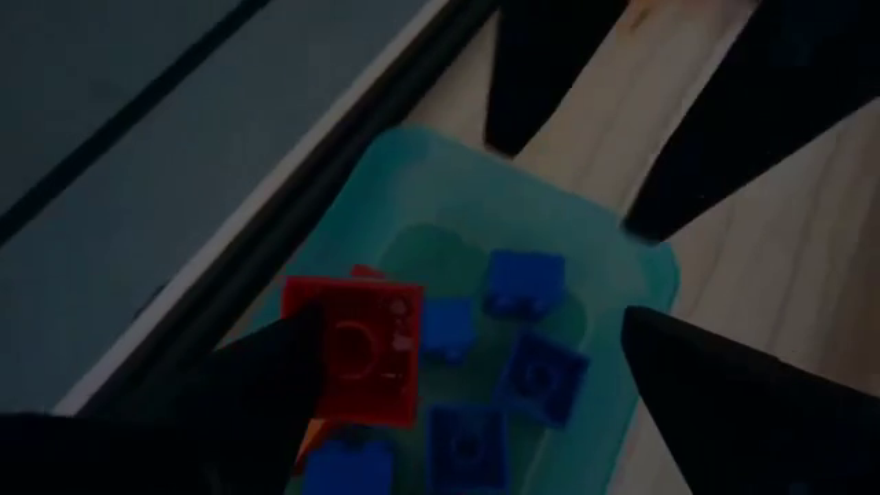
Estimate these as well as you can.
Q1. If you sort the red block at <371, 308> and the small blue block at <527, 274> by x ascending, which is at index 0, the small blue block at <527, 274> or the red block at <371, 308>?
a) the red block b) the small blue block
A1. a

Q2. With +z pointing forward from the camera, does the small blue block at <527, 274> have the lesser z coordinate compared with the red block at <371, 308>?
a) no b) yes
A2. a

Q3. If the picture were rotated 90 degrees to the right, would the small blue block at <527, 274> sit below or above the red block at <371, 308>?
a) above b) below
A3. b

